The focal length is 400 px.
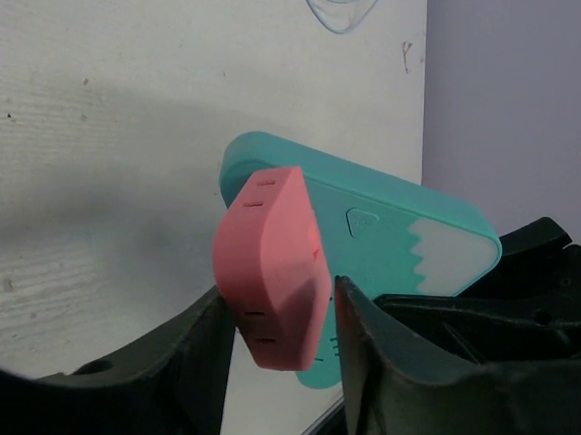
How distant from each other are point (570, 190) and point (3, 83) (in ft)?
2.255

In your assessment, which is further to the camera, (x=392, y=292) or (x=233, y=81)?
(x=233, y=81)

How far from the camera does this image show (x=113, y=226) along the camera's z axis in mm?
225

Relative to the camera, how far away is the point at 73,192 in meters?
0.206

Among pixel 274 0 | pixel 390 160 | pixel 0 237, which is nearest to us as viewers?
pixel 0 237

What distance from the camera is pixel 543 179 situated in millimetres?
601

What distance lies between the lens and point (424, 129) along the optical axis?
0.702 meters

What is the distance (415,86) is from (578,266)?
463 millimetres

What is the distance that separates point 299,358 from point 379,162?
0.412 m

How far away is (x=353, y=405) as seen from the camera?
90mm

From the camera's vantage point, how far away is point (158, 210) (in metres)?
0.248

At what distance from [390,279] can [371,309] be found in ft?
0.279

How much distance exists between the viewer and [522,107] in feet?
1.998

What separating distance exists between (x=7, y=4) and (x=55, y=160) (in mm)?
70

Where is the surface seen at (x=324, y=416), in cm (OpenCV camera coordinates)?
(3.9, 22.1, 43.7)

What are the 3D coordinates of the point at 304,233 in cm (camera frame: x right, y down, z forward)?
(0.5, 0.6, 14.3)

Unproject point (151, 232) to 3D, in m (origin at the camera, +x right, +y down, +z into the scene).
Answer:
(-0.085, 0.009, 0.245)

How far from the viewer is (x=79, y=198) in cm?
20.9

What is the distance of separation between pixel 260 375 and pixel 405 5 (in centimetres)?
52.1

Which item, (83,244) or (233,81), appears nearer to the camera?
(83,244)

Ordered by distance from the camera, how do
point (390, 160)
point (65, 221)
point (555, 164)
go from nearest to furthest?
point (65, 221)
point (390, 160)
point (555, 164)

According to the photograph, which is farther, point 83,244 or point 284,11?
point 284,11

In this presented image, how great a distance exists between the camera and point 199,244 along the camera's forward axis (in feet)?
0.906
